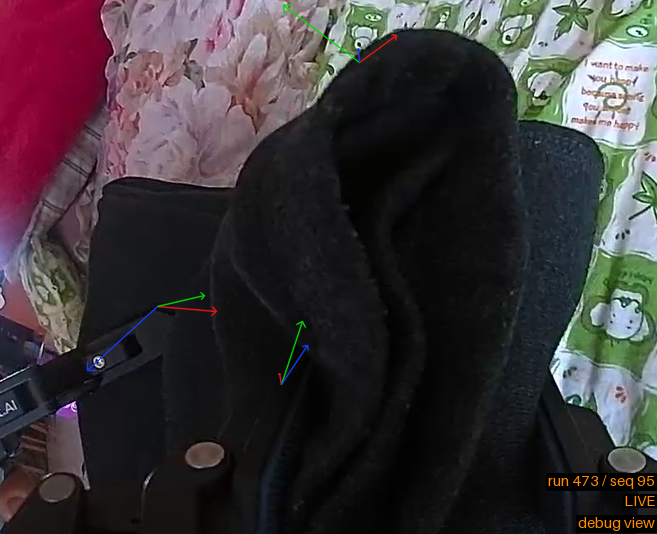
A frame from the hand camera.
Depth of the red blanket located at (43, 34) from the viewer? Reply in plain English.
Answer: In camera coordinates, the red blanket located at (43, 34) has a depth of 0.467 metres.
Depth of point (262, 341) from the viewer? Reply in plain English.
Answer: Relative to the camera, point (262, 341) sits at a depth of 0.109 metres.
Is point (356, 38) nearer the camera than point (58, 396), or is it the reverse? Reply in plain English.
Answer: Of point (356, 38) and point (58, 396), the lower depth value goes to point (58, 396).
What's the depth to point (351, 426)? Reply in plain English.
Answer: The estimated depth of point (351, 426) from the camera is 0.084 metres.
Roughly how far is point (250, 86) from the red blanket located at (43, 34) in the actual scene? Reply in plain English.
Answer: From point (250, 86) to the red blanket located at (43, 34) it is 0.269 metres.
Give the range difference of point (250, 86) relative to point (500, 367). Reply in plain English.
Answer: Point (250, 86) is more remote from the camera than point (500, 367) by 0.363 metres.
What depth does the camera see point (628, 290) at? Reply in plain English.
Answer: From the lens, point (628, 290) is about 0.177 metres away.
